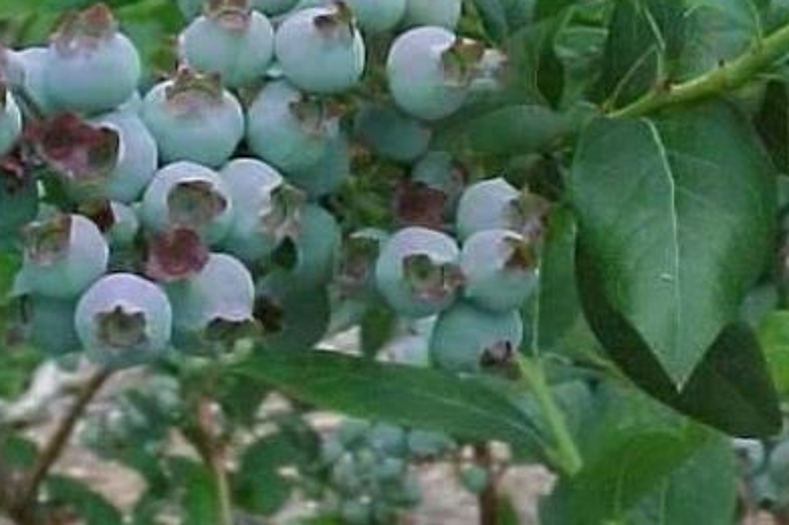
How wide does the hand have to open to take the thin twig at (x=59, y=439)? Answer in mm. Answer in JSON. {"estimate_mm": 4}
Planning a pinch grasp on the blueberry at (x=89, y=63): how wide is it? Answer in mm. Answer in JSON. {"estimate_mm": 15}
Pick the nearer of the green leaf at (x=398, y=396) and the thin twig at (x=59, y=439). Answer in JSON. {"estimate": "green leaf"}
